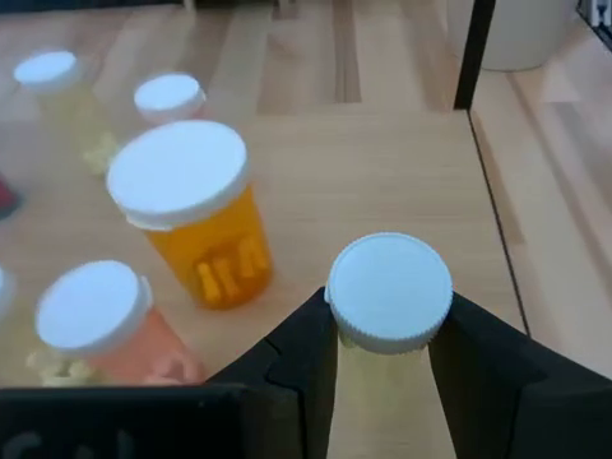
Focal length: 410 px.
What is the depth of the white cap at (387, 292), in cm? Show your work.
True size ≈ 2.7 cm
Endpoints: (354, 342), (422, 241)
Apparent size = √((422 - 354)² + (342 - 241)²) = 122 px
Distance = focal length · true size / apparent size = 410 · 2.7 / 122 = 9.1 cm
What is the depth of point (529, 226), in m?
0.250
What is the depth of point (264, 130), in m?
0.247
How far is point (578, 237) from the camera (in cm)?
24.3
